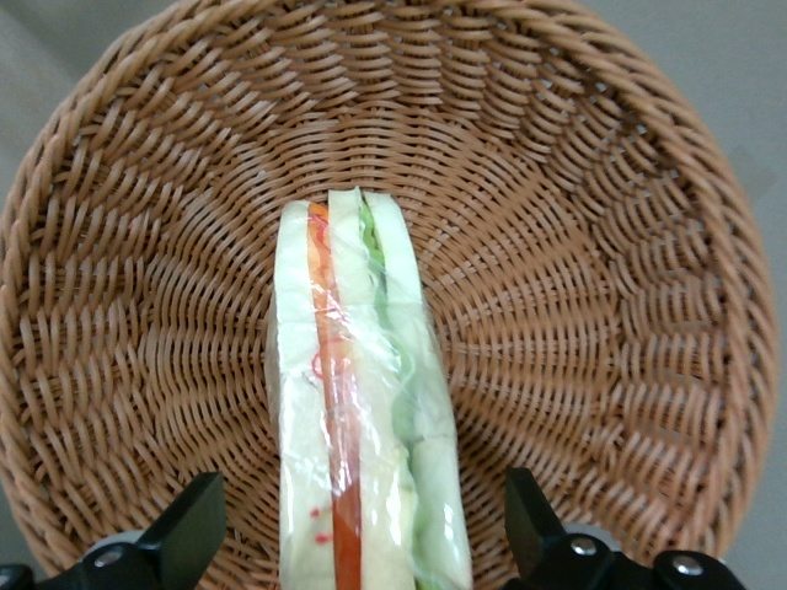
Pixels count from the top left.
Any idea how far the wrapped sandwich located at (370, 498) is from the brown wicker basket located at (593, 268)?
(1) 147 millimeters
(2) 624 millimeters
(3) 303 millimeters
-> 1
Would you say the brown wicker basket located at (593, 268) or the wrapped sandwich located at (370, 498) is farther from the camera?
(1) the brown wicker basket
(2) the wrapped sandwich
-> 1
